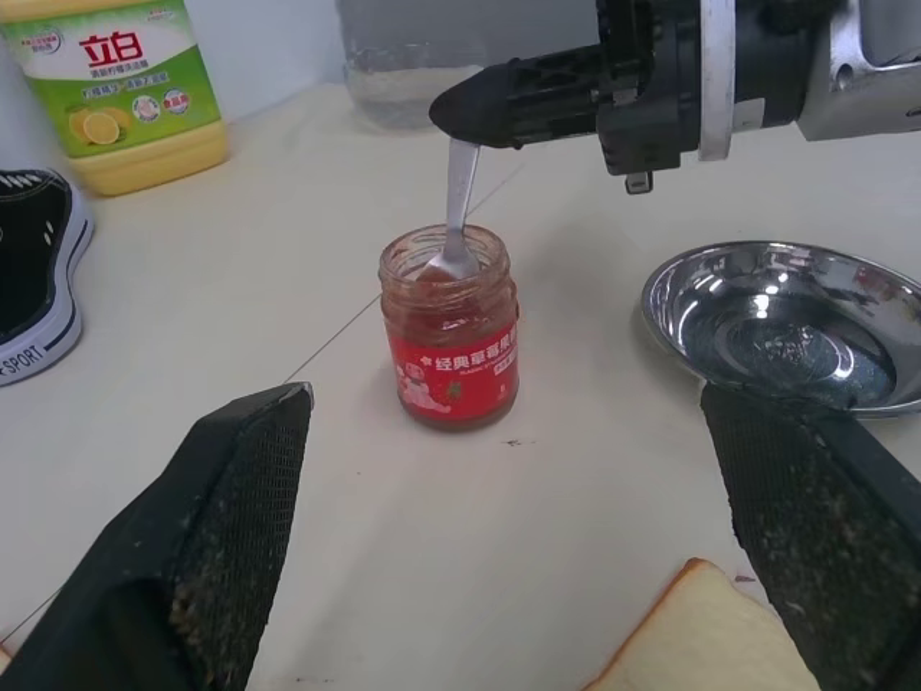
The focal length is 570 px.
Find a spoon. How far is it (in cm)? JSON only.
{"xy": [455, 259], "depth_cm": 23.0}
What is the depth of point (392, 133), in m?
0.612
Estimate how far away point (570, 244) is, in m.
0.394
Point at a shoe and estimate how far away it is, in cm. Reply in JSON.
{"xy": [46, 222], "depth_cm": 39.3}
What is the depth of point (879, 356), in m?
0.265
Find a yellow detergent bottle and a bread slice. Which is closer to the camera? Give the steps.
Yellow detergent bottle: at (112, 68), depth: about 47.7 cm
Bread slice: at (705, 639), depth: about 18.2 cm
Compare the depths: 18.2 < 47.7
Closer: bread slice
